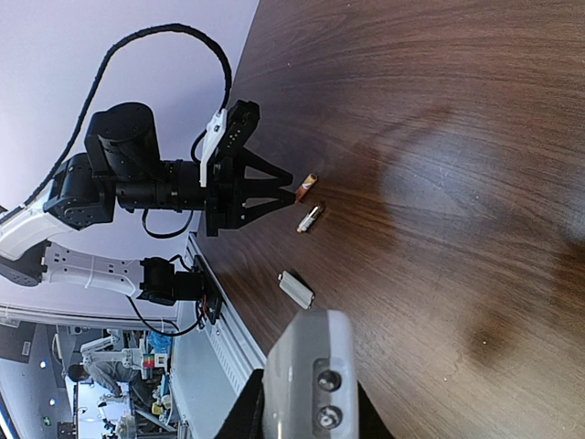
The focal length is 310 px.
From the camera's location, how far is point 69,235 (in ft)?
2.101

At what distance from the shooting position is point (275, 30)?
20.34 inches

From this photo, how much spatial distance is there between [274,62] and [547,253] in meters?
0.496

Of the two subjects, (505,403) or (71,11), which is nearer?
(505,403)

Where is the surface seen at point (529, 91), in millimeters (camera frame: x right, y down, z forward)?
(159, -86, 157)

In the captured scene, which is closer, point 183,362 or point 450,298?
point 450,298

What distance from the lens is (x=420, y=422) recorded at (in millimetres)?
196

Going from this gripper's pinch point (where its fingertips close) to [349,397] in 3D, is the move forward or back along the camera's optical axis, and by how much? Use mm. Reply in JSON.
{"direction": "back", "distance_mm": 33}

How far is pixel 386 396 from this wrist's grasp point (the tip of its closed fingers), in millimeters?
186

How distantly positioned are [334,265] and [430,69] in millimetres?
210

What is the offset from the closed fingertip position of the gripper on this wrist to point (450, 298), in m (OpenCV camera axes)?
(0.109, 0.004, 0.108)

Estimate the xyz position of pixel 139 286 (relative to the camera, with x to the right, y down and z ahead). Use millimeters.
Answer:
(-299, 131, 528)

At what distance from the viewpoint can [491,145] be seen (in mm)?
183

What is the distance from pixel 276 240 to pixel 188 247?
0.470m

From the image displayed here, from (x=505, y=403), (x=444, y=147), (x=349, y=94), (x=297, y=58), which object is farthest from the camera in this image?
(x=297, y=58)

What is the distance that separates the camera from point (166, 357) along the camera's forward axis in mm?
950

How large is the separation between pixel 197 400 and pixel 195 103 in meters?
0.729

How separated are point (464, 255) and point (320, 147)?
21.2cm

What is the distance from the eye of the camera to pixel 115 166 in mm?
268

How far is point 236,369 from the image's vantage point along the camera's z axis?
1.555 ft

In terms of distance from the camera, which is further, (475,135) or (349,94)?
(349,94)

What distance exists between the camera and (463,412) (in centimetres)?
16.9

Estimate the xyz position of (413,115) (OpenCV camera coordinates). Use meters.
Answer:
(0.101, -0.088, 0.245)

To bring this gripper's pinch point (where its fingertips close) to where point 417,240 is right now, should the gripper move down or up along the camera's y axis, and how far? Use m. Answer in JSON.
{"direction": "up", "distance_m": 0.037}

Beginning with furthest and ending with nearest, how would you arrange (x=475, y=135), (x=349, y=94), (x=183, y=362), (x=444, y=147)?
(x=183, y=362)
(x=349, y=94)
(x=444, y=147)
(x=475, y=135)

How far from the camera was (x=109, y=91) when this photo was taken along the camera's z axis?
590mm

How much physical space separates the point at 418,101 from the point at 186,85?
61.4 cm
